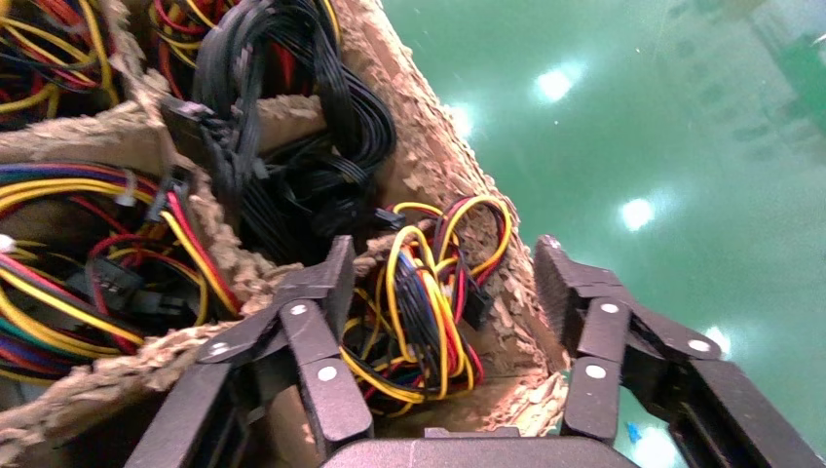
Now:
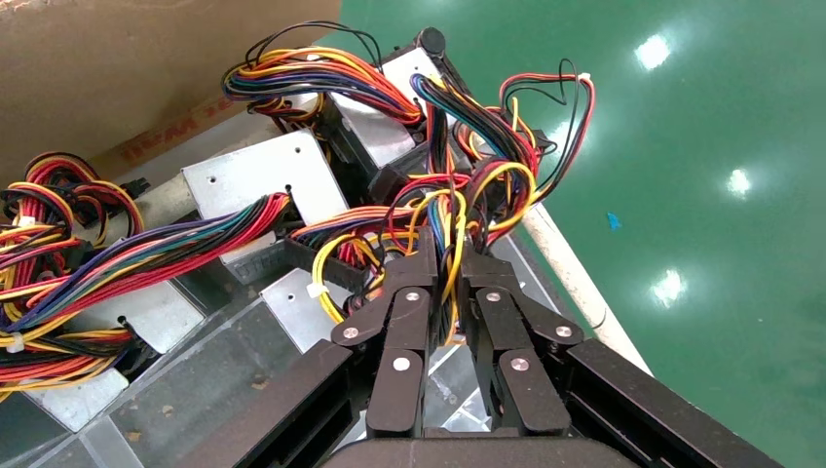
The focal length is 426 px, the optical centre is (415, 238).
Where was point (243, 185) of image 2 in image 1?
out of view
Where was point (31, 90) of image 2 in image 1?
out of view
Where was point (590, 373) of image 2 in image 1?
on the gripper
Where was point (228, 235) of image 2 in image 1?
out of view
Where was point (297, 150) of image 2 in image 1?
out of view
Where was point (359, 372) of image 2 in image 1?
on the gripper
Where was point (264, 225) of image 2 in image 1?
out of view
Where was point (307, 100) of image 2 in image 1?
out of view
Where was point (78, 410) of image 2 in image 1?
out of view
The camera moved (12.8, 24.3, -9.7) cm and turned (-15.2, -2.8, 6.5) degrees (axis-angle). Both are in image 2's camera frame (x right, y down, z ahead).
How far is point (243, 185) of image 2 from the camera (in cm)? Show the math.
Same point in image 1: out of view, so can't triangulate
Depth by eye: about 26.0 cm
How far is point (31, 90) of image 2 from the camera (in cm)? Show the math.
Same point in image 1: out of view, so can't triangulate
Depth by eye: about 22.3 cm
